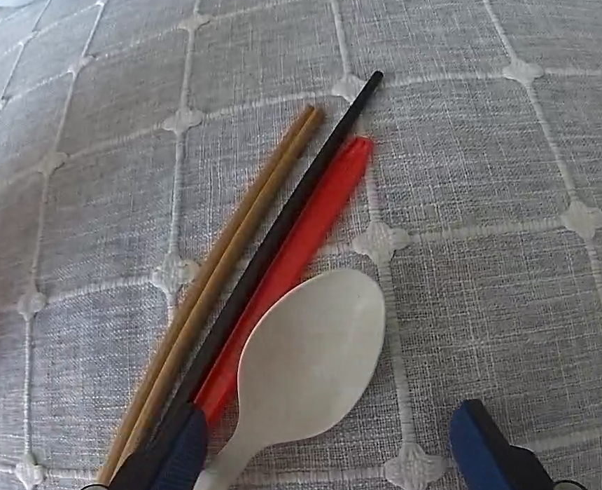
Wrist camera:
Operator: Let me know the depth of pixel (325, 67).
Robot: 17.2 cm.
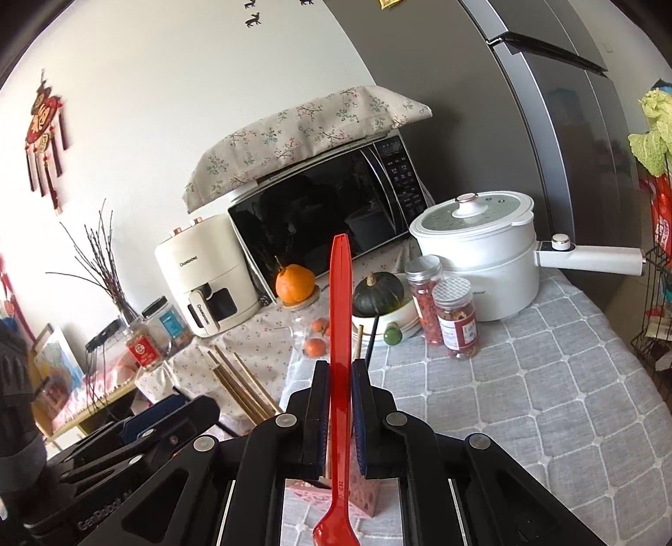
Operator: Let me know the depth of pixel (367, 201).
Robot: 62.1 cm.
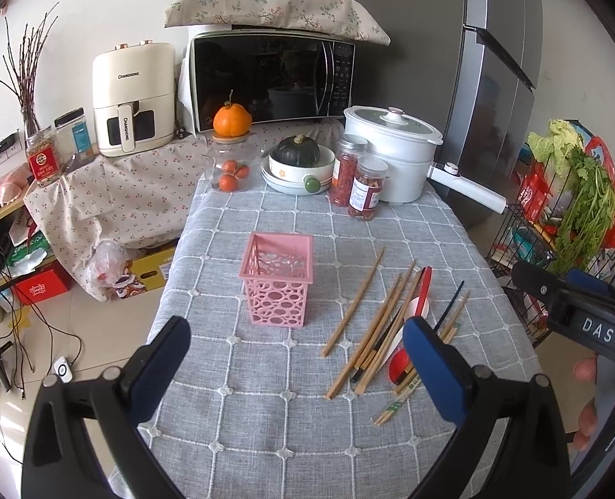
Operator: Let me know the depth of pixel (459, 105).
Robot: 52.7 cm.
